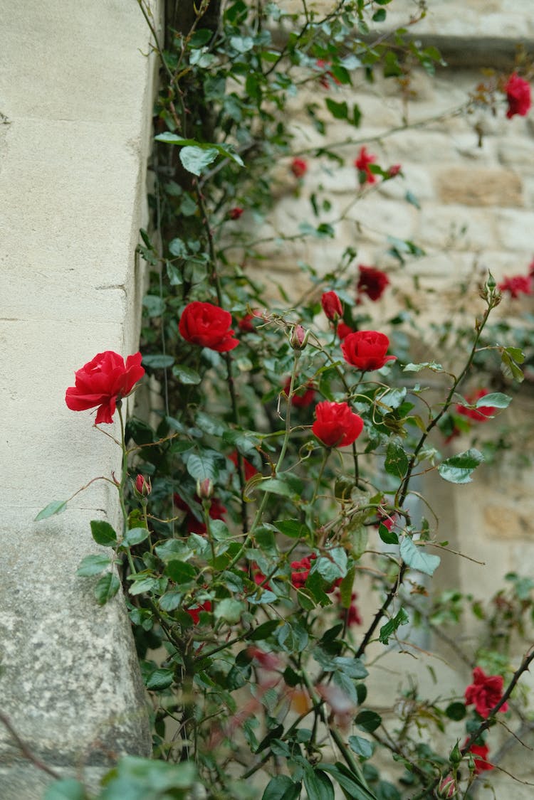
Query: which is deeper the surface at x=43, y=121 or the surface at x=60, y=589
Result: The surface at x=43, y=121
Query: From where this photo was taken, how far away is the thorny stem @ x=411, y=468 in cm?
Result: 119.4 centimeters
Query: Measure the red rose @ x=104, y=384 to the thorny stem @ x=411, y=468, straight line. Answer in cm.
Result: 32.5 centimeters
Query: Straight-line distance, the surface at x=43, y=121 to the surface at x=100, y=331 in cm?
Result: 24.7 centimeters
Query: I'd like to know the distance between the surface at x=13, y=375 and the surface at x=60, y=589. Answer in cm.
Result: 22.7 centimeters
